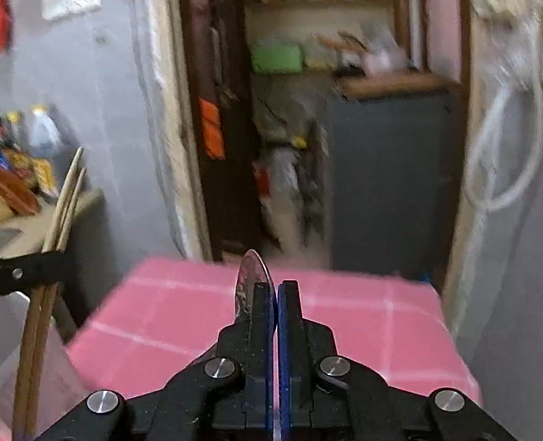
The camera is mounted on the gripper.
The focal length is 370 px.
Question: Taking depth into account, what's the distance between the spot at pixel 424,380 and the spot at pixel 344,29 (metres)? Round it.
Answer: approximately 1.93 metres

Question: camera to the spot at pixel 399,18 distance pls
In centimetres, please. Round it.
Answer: approximately 163 centimetres

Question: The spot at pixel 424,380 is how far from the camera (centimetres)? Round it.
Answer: approximately 35 centimetres

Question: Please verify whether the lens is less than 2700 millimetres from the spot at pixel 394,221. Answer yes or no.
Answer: yes

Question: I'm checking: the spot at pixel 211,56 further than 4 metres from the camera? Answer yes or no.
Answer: no

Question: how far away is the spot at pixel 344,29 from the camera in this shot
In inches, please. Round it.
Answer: approximately 72 inches

